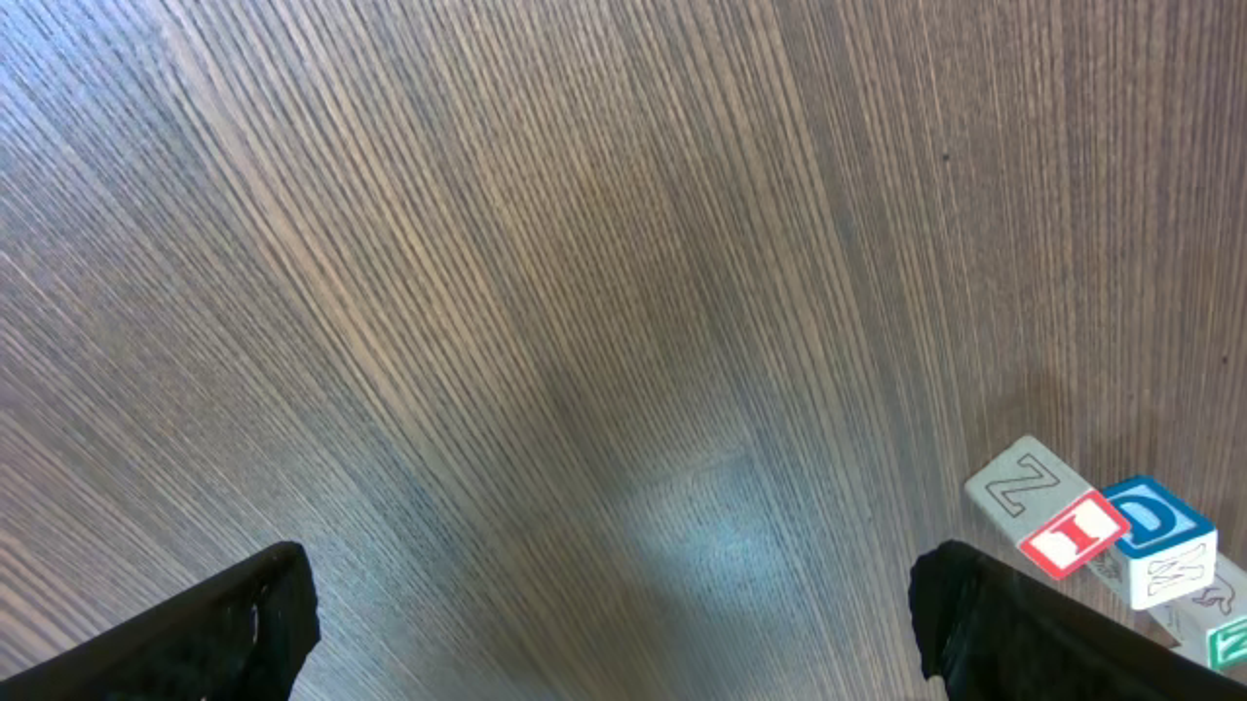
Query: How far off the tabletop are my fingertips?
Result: around 9.4 centimeters
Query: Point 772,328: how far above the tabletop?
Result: around 0.0 centimeters
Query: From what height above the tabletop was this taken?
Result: around 16.2 centimeters
